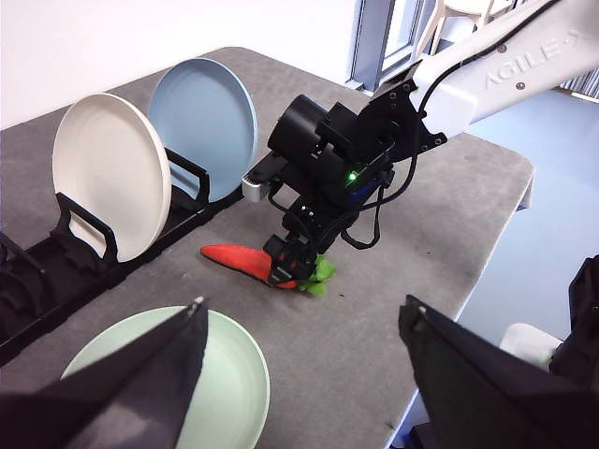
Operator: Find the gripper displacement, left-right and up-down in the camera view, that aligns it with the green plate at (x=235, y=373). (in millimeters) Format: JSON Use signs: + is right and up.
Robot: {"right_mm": -73, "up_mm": -225}
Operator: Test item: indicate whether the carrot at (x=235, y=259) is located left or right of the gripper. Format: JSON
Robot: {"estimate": "left"}
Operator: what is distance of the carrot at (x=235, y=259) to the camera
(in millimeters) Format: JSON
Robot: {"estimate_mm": 542}
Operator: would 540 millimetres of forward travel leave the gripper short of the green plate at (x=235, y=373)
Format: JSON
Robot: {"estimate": false}
